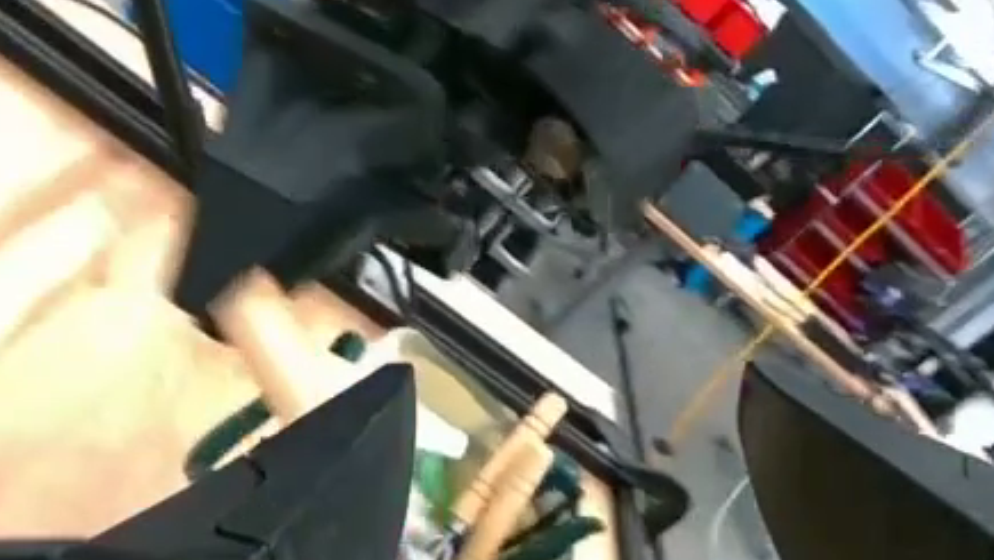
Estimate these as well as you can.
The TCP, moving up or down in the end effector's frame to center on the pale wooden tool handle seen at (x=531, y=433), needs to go 7.2 inches down.
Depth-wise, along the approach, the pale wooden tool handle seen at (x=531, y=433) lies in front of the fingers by 10.4 inches.
